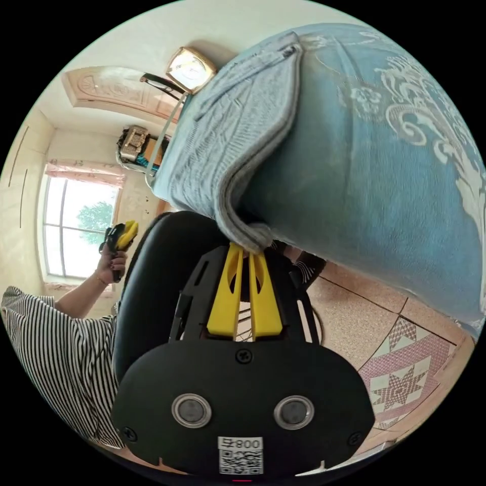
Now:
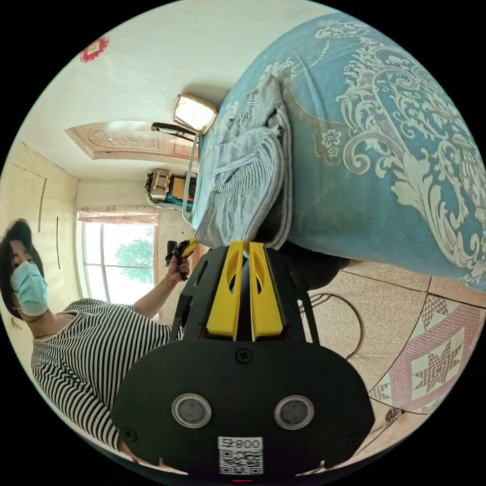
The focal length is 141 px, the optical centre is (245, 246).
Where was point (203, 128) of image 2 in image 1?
[195, 88]
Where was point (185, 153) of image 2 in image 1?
[167, 112]
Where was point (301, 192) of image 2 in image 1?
[309, 145]
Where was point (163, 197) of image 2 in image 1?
[133, 157]
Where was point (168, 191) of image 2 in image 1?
[139, 151]
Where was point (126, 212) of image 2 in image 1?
[92, 170]
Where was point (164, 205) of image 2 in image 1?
[132, 167]
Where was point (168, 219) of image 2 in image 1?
[134, 183]
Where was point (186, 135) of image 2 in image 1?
[174, 93]
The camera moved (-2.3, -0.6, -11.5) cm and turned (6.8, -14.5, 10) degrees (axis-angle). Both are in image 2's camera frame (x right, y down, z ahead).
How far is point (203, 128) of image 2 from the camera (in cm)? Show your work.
In image 1: (195, 88)
Lens distortion: too large to triangulate
Estimated depth ≈ 97.3 cm
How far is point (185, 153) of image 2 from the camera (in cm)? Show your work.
In image 1: (167, 112)
Lens distortion: too large to triangulate
Estimated depth ≈ 172.1 cm
